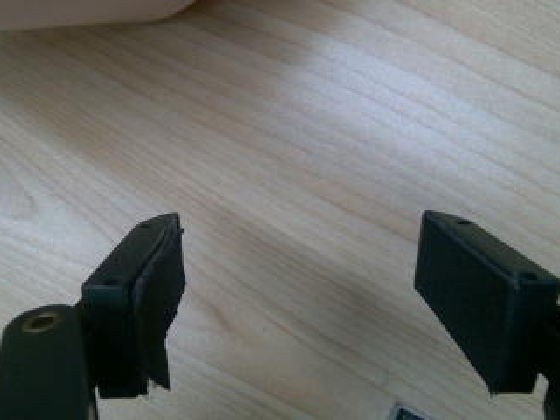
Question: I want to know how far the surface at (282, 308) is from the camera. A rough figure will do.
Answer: Approx. 0.13 metres.

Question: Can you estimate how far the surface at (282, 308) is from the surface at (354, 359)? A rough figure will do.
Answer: Approx. 0.03 metres.

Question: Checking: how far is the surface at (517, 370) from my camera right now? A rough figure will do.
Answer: Approx. 0.07 metres.

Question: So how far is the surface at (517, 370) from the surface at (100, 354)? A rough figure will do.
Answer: Approx. 0.07 metres.

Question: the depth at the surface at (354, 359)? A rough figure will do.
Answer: Approx. 0.13 metres.

